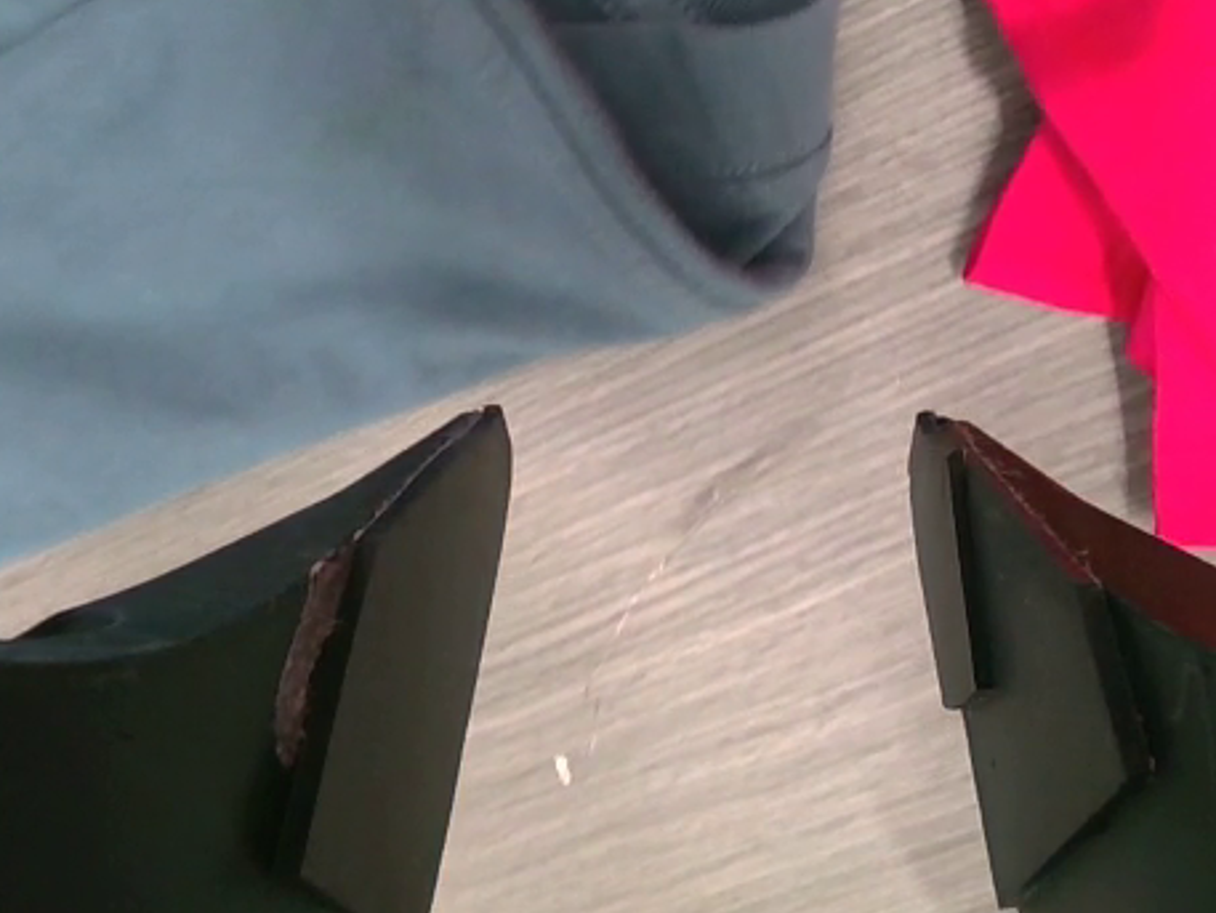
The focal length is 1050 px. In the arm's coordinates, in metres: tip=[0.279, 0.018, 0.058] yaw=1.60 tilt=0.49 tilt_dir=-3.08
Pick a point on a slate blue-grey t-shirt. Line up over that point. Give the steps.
Slate blue-grey t-shirt: at (349, 54)
Going straight down, the gripper lands at: (720, 324)
Offset right in the picture ≈ -0.061 m
Offset up in the picture ≈ 0.050 m
Picture right, in the arm's axes = (cos(yaw), sin(yaw)) = (cos(1.60), sin(1.60)) = (-0.029, 1.000)
Picture up, in the arm's axes = (-sin(yaw), cos(yaw)) = (-1.000, -0.029)
Move = offset right · picture right + offset up · picture up = -0.061 · (-0.029, 1.000) + 0.050 · (-1.000, -0.029) = (-0.048, -0.062) m
Goal = tip + move = (0.279, 0.018) + (-0.048, -0.062) = (0.231, -0.044) m
Length of the move = √((-0.048)² + (-0.062)²) = 0.078 m
Lined up before moving (within 0.02 m)? 0.078 ≥ 0.02, so no
